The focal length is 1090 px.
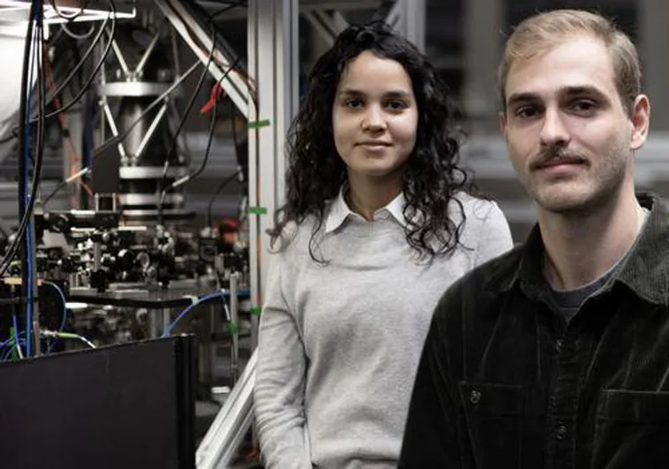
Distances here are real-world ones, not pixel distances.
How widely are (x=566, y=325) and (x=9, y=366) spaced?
669mm

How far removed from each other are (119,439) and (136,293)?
2123 mm

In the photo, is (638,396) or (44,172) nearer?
(638,396)

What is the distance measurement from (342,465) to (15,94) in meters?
1.43

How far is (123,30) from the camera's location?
3.80 m

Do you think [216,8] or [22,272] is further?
[216,8]

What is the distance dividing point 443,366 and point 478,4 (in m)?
2.75

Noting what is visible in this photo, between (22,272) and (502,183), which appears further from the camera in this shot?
(502,183)

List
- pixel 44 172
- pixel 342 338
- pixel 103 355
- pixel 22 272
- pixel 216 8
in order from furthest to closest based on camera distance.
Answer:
pixel 44 172 → pixel 216 8 → pixel 22 272 → pixel 342 338 → pixel 103 355

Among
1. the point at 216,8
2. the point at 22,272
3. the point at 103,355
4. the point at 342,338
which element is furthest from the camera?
the point at 216,8

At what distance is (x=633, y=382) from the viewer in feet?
4.29

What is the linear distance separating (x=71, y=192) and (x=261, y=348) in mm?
2322

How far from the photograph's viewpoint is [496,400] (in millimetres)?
1411

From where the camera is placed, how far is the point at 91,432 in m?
1.23

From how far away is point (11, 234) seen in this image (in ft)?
12.2

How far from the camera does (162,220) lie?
3752 mm

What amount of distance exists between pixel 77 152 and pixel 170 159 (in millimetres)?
802

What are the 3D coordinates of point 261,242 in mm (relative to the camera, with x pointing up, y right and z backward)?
(-23, -214, -3203)

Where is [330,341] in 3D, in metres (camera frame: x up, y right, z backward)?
(-0.20, -0.01, -2.00)

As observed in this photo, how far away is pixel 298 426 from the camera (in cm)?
209

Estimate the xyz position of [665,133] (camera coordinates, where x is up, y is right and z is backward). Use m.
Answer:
(0.33, 1.09, -3.60)

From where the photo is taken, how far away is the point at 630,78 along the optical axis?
4.50ft

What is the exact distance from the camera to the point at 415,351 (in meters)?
1.96
